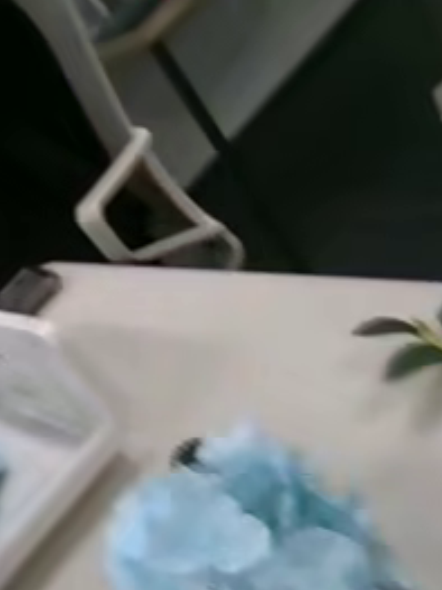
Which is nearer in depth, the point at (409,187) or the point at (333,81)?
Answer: point at (409,187)
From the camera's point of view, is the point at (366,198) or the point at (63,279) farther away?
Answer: point at (366,198)
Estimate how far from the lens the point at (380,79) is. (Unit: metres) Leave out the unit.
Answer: 2.82
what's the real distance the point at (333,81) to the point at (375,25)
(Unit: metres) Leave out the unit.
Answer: 0.29
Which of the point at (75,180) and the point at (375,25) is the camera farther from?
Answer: point at (375,25)
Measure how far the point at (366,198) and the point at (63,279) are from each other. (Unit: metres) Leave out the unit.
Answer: 1.44
